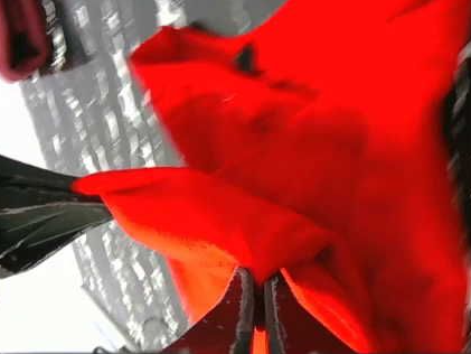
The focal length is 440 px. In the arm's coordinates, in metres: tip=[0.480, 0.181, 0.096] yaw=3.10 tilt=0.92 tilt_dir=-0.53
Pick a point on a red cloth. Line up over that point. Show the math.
Red cloth: at (313, 180)
Where the gripper would land: (382, 214)
Error right in the picture ≈ -0.038 m
Error up in the picture ≈ 0.004 m
Picture right, in the arm's axes = (cos(yaw), sin(yaw)) = (cos(3.10), sin(3.10)) = (-0.999, 0.042)
Picture up, in the arm's axes = (-sin(yaw), cos(yaw)) = (-0.042, -0.999)
Move = error right · picture right + error up · picture up = -0.038 · (-0.999, 0.042) + 0.004 · (-0.042, -0.999) = (0.038, -0.006) m
New position = tip + move = (0.480, 0.181) + (0.038, -0.006) = (0.518, 0.175) m
Distance to move = √(0.038² + (-0.006)²) = 0.038 m
Lined up to begin with (within 0.02 m)? 0.038 ≥ 0.02, so no
